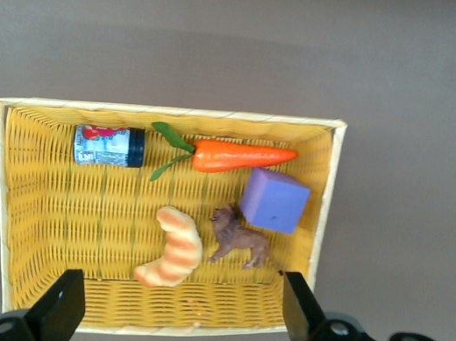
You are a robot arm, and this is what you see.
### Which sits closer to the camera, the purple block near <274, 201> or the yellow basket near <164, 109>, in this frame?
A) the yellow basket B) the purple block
A

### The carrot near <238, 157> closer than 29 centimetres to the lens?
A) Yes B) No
B

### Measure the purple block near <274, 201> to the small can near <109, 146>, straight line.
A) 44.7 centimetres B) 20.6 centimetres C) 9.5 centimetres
B

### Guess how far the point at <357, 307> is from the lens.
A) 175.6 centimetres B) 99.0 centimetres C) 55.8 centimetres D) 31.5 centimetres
C

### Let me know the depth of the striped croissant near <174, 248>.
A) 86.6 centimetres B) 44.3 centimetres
B

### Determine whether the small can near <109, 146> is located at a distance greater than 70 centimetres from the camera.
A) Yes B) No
B

